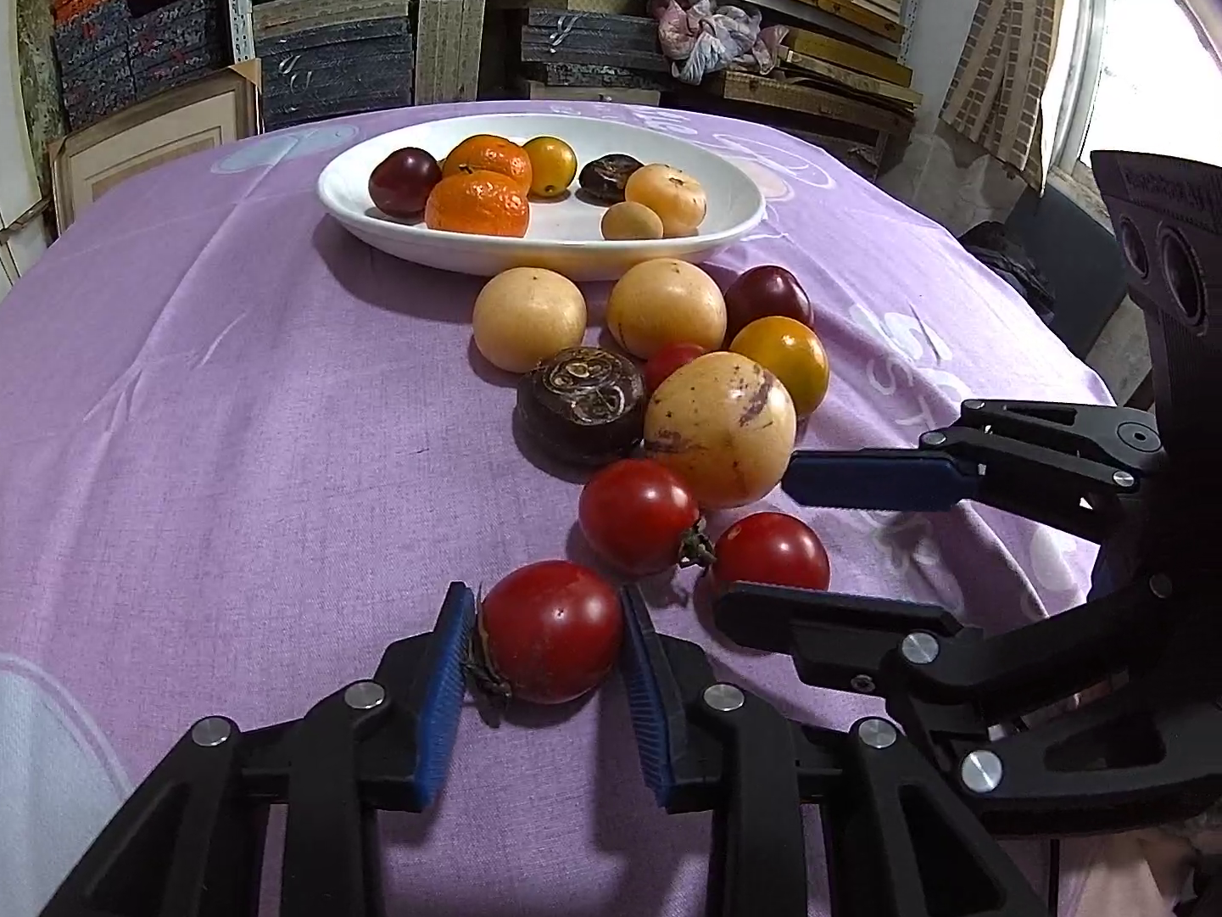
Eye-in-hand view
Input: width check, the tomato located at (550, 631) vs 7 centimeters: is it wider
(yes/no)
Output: no
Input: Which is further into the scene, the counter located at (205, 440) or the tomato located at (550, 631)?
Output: the counter
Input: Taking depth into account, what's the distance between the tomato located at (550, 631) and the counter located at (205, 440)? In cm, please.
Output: 14.8 centimeters
